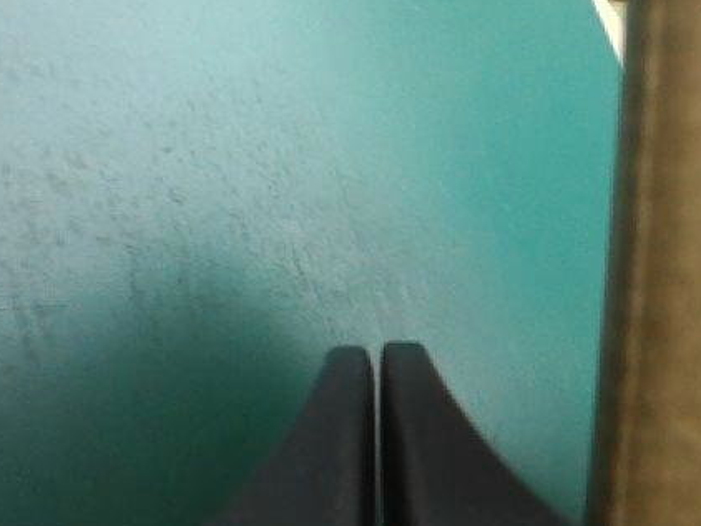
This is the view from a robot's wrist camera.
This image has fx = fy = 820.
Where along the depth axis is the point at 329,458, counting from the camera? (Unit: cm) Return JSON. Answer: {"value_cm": 9}
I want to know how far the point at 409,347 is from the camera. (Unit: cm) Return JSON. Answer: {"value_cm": 12}
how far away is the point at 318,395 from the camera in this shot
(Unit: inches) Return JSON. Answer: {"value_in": 4}
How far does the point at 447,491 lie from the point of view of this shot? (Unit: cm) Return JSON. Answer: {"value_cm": 8}
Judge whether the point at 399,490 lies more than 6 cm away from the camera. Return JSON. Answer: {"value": true}
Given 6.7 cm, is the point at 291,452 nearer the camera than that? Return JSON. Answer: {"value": false}
